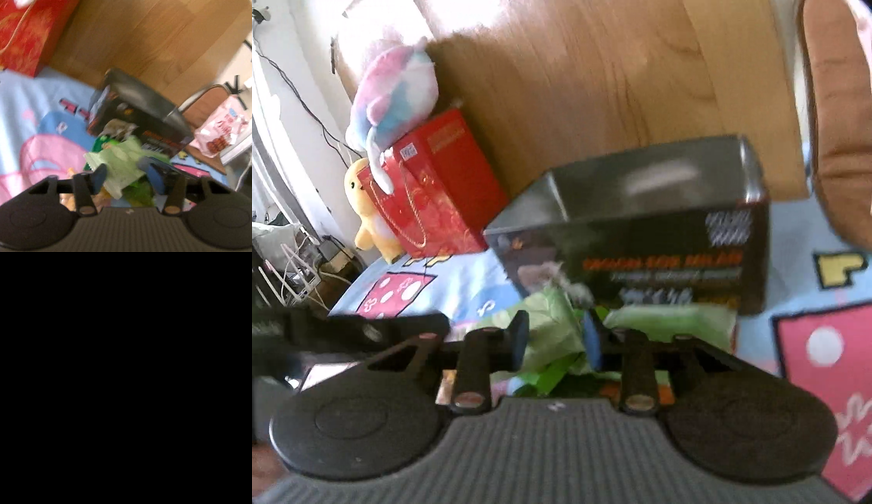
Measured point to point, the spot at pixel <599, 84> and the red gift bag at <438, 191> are 9.1 inches apart.
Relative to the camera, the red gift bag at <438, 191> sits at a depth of 13.5 inches.
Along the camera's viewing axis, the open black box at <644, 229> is 6.0 inches out.
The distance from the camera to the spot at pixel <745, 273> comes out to 5.4 inches.
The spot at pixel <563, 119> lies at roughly 12.4 inches from the camera.
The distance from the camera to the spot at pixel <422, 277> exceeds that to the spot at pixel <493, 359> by 14.4 inches.
